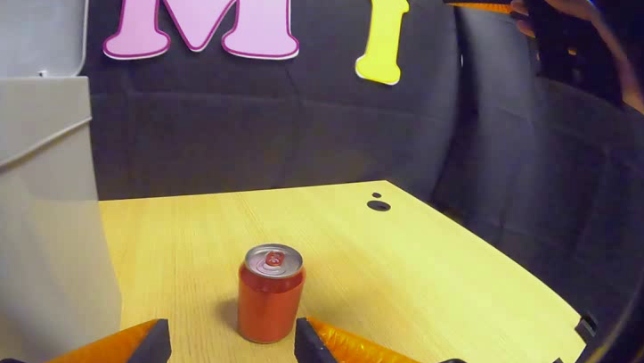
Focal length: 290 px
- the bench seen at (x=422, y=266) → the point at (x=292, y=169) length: 379 millimetres
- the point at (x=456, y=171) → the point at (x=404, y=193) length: 243 millimetres
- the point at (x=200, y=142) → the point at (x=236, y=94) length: 130 millimetres
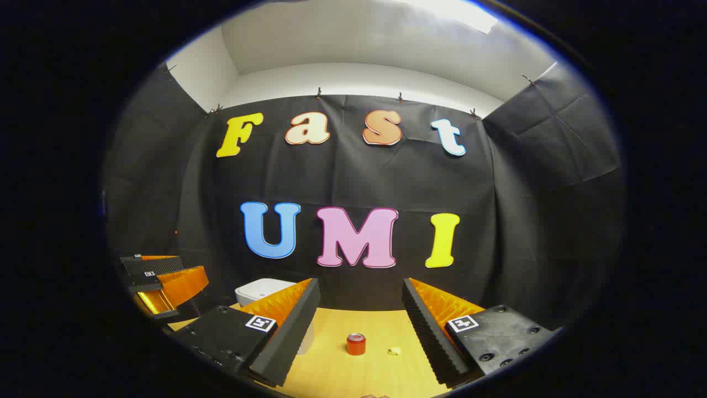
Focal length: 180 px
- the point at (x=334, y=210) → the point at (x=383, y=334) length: 638 millimetres
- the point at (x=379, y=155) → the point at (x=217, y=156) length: 854 millimetres
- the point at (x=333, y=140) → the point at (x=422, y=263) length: 782 millimetres
